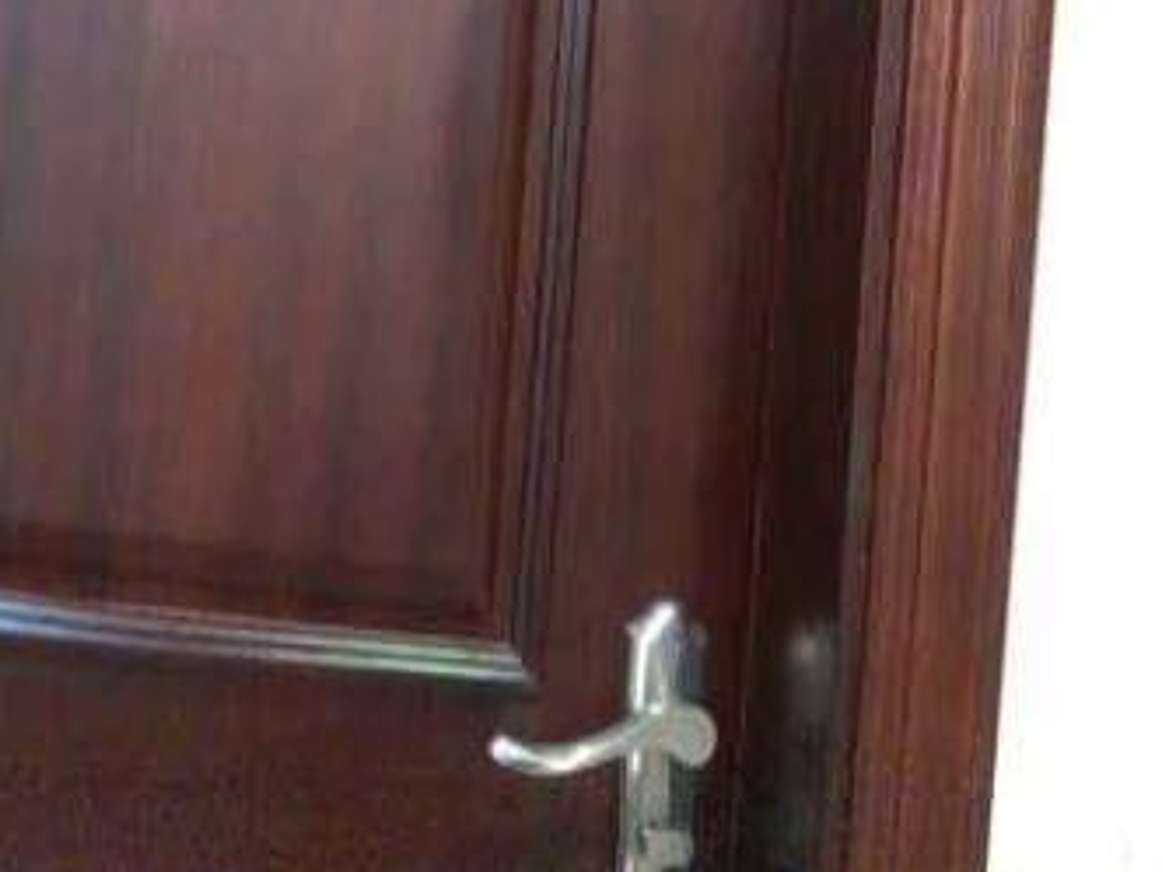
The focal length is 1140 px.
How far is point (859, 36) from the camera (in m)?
0.551
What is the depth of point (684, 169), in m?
0.609
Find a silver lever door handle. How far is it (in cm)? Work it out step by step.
Position in the image: (684, 730)
Opposite edges: (491, 749), (714, 731)
Apparent span = √((714 - 491)² + (749 - 731)²) = 224 px
True span ≈ 11.2 cm
Depth = focal length × true span / apparent span = 1140 × 11.2 / 224 = 57.0 cm
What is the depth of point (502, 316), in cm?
59.5
